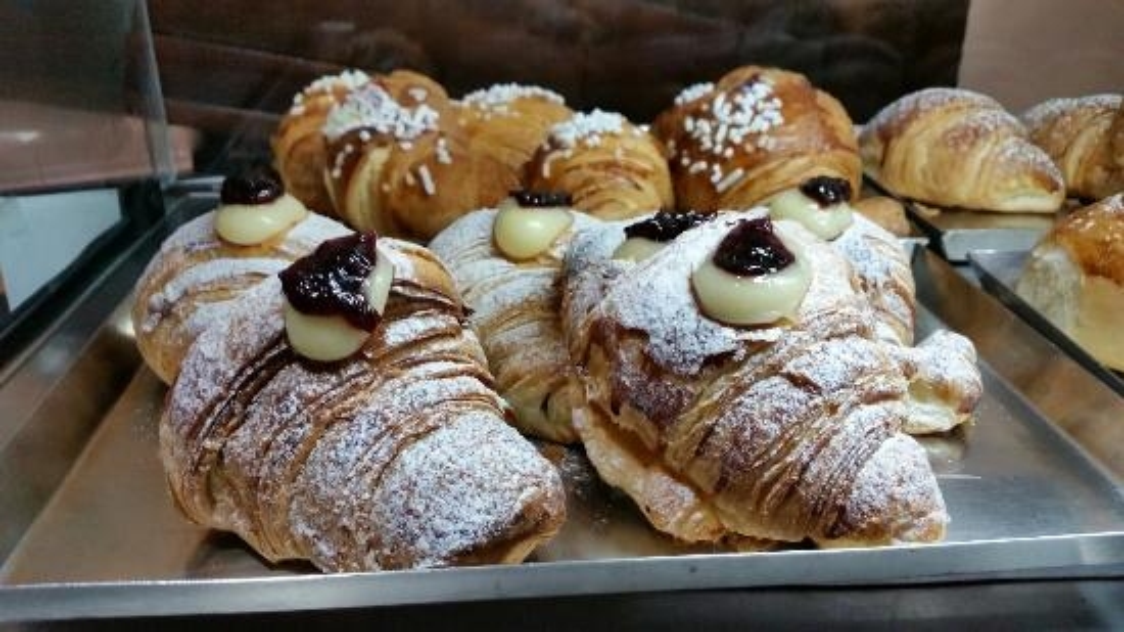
deeper object, the spot at pixel [99, 136] vs the croissant at [746, 393]: spot at pixel [99, 136]
the spot at pixel [832, 205] camera range (cm): 59.2
3D distance between the croissant at [746, 393] and the white cream filling at [753, 291] (cm): 3.0
